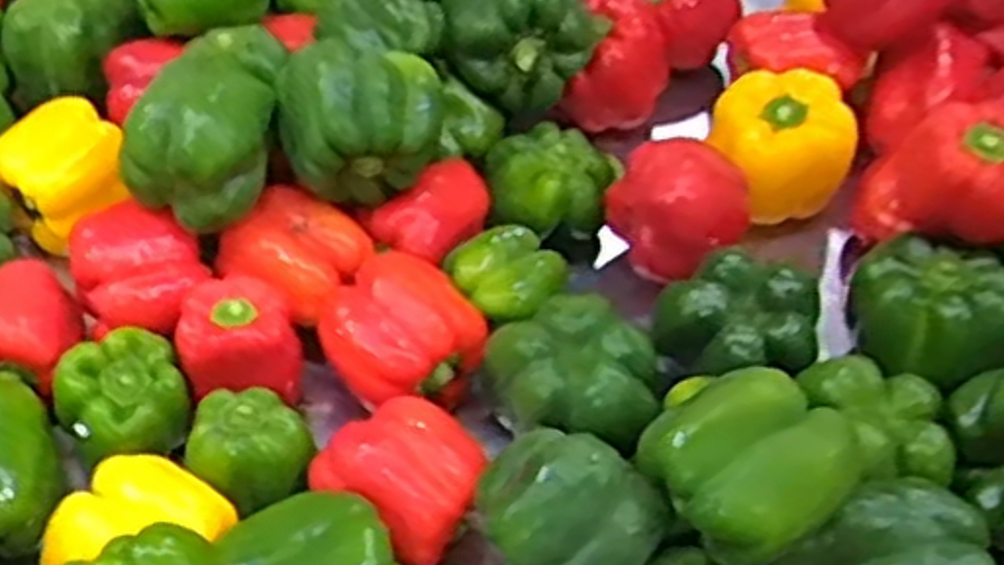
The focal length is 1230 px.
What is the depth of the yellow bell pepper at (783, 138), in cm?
87.5
